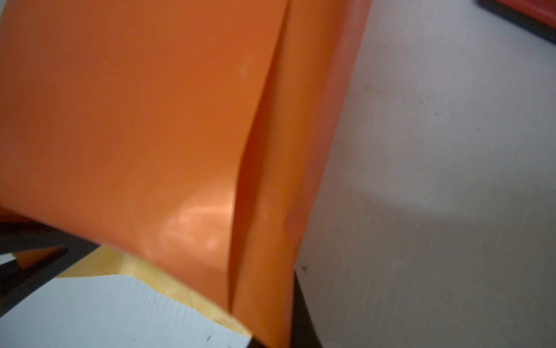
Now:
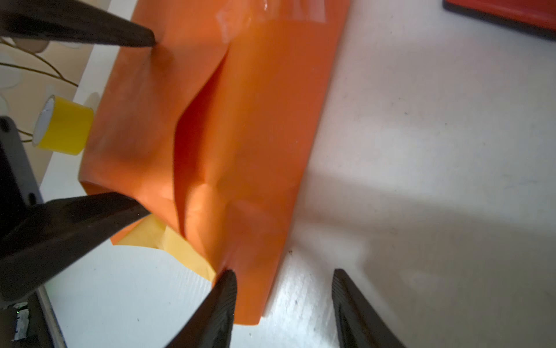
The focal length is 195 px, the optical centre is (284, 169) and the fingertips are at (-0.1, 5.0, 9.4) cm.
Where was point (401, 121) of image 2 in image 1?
[431, 122]
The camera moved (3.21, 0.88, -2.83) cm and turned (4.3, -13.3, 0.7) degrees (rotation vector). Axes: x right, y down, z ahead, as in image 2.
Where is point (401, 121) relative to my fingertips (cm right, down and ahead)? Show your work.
In image 1: (431, 122)
Lens distortion: small
With the camera's turn undone = (431, 122) rotated by (-4.3, 13.3, -0.7) degrees = (514, 125)
Disparity in x = 514 - 401 = 113 px
Pixels from centre = 514 - 284 = 230 px
Depth = (focal length * move right - pixels from centre * move ahead) / disparity = (195 * 3.21 - 230 * (-2.83)) / 113 = (625.95 - (-650.9)) / 113 = 1276.85 / 113 = 11.3 cm
Right of the camera ≈ 6.8 cm
Down from the camera ≈ -2.6 cm
Offset = (right, down, depth) - fingertips = (6.8, -2.6, 11.3) - (-0.1, 5.0, 9.4) = (6.9, -7.6, 1.9) cm
Between the fingers? no
